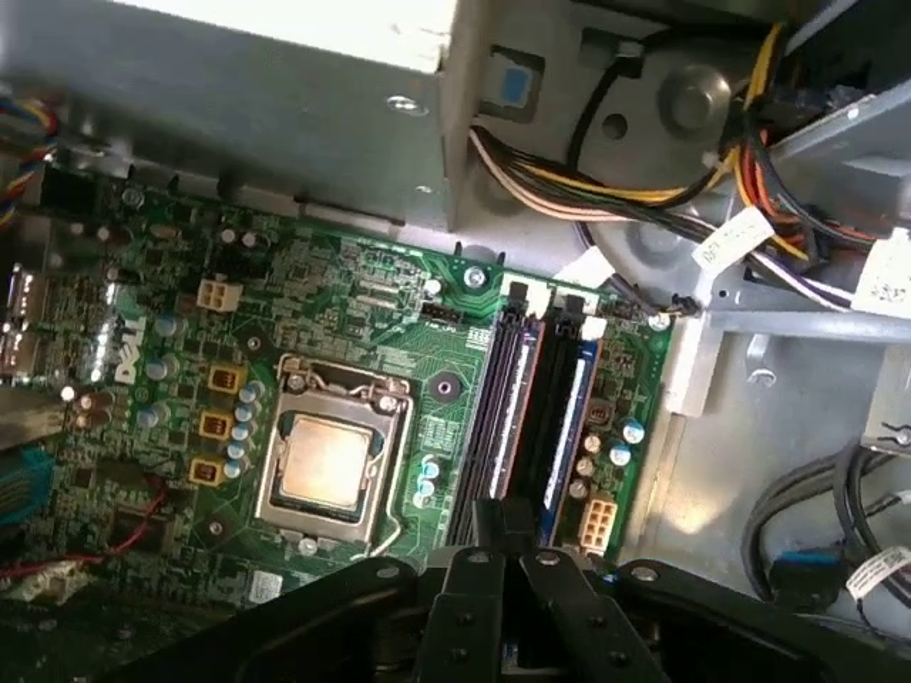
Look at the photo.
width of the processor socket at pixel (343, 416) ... 0.050 m
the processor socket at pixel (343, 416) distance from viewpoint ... 0.212 m
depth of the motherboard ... 0.213 m
